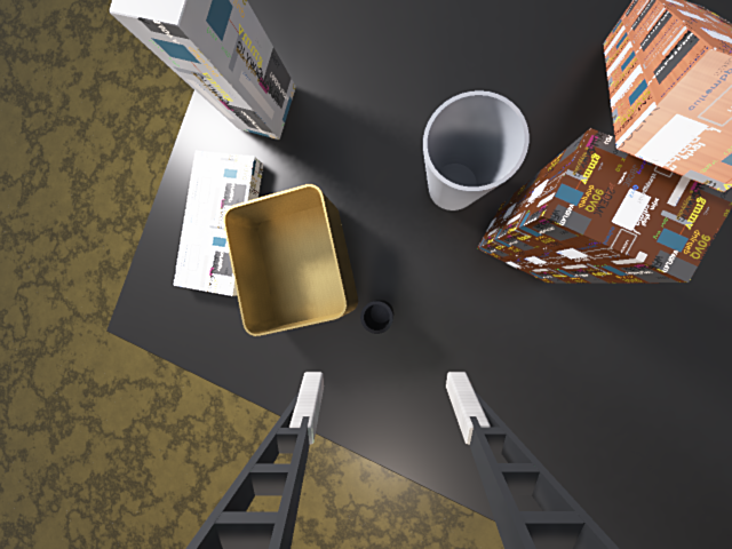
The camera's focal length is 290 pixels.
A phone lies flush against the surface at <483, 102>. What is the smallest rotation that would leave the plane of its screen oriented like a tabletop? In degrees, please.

83°

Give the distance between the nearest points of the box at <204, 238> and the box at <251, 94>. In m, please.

0.032 metres

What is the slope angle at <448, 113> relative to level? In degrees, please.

83°

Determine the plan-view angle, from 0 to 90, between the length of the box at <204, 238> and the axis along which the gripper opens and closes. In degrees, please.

81°

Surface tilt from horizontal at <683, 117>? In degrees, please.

51°

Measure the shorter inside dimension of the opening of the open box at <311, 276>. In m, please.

0.097 metres

